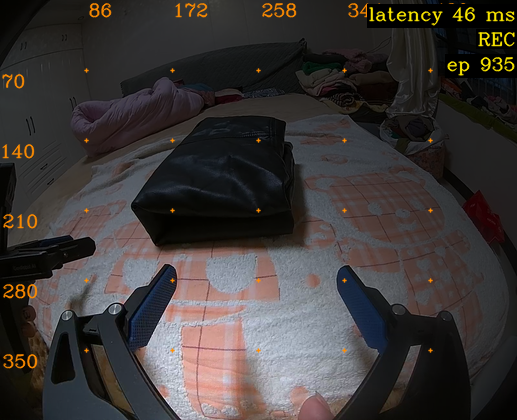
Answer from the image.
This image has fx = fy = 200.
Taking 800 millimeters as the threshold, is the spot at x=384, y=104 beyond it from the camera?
Yes.
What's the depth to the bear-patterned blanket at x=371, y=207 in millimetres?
266
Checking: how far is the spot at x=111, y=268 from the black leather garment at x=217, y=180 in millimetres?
204
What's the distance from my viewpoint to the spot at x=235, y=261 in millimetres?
225
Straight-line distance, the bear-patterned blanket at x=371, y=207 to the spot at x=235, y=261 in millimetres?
215
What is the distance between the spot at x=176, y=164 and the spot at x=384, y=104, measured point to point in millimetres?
1802
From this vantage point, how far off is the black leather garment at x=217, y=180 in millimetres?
222
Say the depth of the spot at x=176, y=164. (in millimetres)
255
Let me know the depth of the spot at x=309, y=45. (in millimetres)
1550
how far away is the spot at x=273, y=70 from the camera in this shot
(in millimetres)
1650
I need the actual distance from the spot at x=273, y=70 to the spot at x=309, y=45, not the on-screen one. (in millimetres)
569
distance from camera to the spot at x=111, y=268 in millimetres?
223
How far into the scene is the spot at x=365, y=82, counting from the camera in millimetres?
1212
